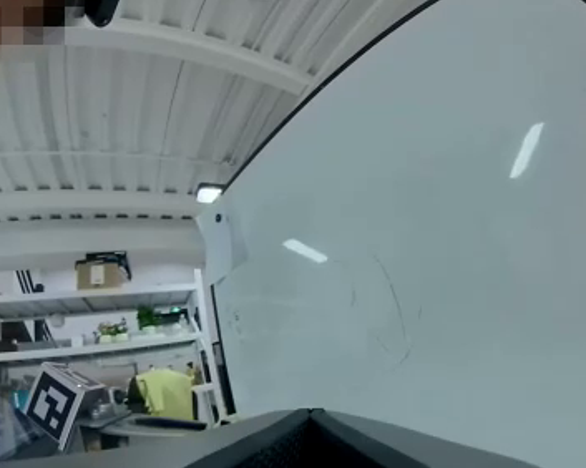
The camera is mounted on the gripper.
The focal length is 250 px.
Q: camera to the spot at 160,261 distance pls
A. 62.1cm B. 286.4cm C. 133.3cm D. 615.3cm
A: B. 286.4cm
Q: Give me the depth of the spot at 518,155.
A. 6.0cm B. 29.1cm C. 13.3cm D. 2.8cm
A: B. 29.1cm
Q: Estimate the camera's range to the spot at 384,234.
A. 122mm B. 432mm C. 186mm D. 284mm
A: B. 432mm
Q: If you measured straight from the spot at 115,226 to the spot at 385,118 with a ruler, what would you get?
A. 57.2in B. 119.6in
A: B. 119.6in
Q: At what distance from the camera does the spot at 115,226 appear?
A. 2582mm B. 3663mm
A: A. 2582mm
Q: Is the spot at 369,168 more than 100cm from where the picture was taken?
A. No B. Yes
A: A. No
